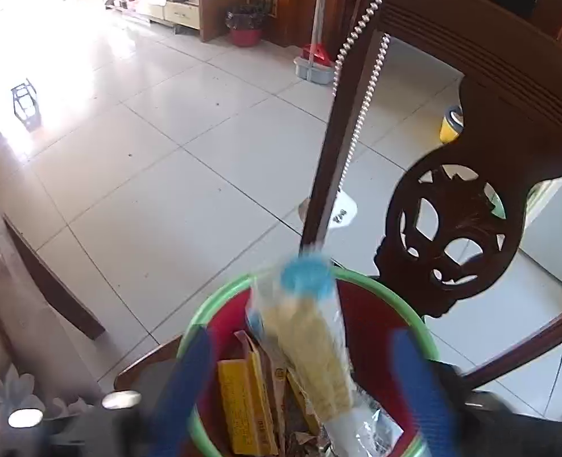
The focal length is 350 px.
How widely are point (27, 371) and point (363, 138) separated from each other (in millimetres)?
1580

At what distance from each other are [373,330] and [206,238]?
0.886m

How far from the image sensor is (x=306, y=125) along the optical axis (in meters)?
1.581

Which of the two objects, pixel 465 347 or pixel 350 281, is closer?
pixel 350 281

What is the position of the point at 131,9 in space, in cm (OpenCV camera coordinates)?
(-133.6, -192.7, 242.9)

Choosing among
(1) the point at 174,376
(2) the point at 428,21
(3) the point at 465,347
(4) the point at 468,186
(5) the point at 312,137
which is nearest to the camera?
(1) the point at 174,376

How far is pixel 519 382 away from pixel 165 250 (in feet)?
4.248

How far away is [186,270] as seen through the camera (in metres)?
1.102

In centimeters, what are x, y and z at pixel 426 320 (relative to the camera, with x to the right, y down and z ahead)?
(46.8, 29.5, 102.9)

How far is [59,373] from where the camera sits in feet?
0.684

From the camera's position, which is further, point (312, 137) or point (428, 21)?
point (312, 137)

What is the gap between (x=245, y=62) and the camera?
194.5cm

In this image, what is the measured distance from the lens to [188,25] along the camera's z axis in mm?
2145

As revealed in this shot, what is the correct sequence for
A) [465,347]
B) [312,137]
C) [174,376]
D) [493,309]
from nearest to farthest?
[174,376]
[465,347]
[493,309]
[312,137]

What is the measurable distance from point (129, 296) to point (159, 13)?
2284 mm

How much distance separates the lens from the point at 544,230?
1081 millimetres

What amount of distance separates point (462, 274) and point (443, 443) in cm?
35.1

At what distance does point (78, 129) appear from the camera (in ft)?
5.108

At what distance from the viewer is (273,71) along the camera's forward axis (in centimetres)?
189.2

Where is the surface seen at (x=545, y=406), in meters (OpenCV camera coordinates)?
(0.908, 0.608, 0.833)

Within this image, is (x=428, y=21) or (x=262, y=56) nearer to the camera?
(x=428, y=21)

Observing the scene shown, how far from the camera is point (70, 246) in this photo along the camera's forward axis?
1.136 m

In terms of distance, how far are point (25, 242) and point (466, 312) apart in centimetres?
128.2
